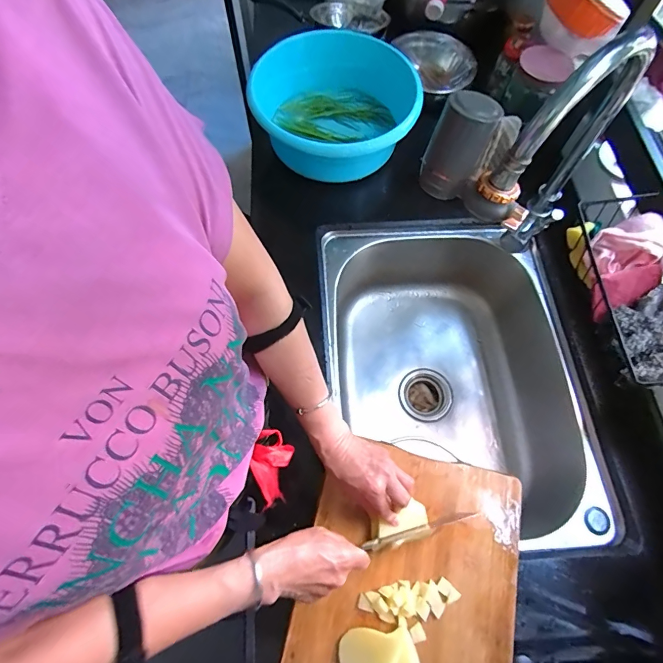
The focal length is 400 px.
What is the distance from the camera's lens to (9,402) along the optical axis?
181 millimetres

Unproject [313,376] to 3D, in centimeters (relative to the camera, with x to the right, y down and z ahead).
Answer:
(-2.1, 5.3, 47.0)

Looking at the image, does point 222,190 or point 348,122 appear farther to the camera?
point 348,122

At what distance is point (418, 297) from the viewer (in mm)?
923

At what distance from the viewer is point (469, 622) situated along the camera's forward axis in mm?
502

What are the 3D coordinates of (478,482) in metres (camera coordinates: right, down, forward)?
(0.210, 0.216, 0.574)

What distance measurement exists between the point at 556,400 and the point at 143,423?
98.7 centimetres

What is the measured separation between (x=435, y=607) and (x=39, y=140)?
1.977 ft

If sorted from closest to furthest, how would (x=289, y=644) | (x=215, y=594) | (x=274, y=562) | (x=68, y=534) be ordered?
(x=68, y=534), (x=215, y=594), (x=274, y=562), (x=289, y=644)

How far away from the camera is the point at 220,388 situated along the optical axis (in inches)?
11.29

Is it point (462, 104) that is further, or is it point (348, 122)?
point (348, 122)

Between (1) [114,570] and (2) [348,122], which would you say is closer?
(1) [114,570]

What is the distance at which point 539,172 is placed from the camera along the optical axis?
837 mm

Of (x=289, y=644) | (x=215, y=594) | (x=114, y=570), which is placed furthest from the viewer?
(x=289, y=644)

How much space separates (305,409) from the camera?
479mm

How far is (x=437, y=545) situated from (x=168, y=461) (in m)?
0.43

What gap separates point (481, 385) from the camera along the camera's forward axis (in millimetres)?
862

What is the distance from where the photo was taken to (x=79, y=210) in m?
0.20

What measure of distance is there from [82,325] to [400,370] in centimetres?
73.3

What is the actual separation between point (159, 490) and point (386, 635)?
0.39 meters

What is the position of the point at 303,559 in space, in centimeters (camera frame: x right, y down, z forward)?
(-3.0, 24.2, 42.5)

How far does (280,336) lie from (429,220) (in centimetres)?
47.8

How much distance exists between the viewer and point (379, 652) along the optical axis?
0.47 metres
